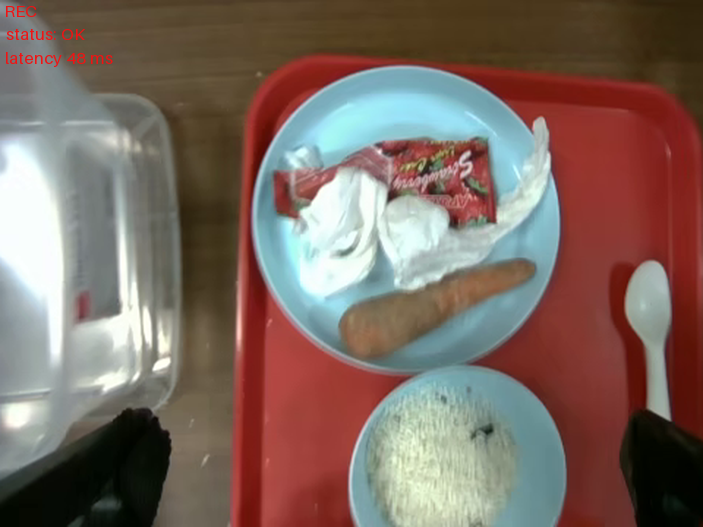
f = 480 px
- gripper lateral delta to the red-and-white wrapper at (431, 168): 2.2 centimeters right
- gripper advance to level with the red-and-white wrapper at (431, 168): 21.0 centimeters
